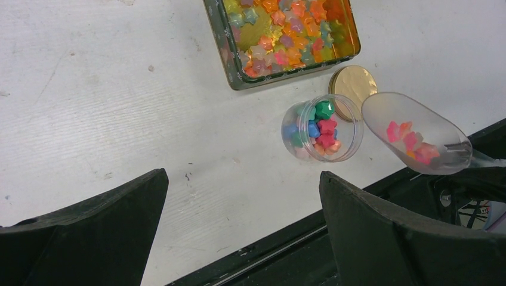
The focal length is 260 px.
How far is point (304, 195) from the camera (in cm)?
35.7
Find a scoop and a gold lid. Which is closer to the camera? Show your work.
Scoop: at (426, 140), depth ≈ 25.1 cm
Gold lid: at (352, 81), depth ≈ 37.8 cm
Depths: 25.1 < 37.8
Closer: scoop
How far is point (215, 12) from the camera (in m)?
0.30
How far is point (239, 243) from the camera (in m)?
0.32
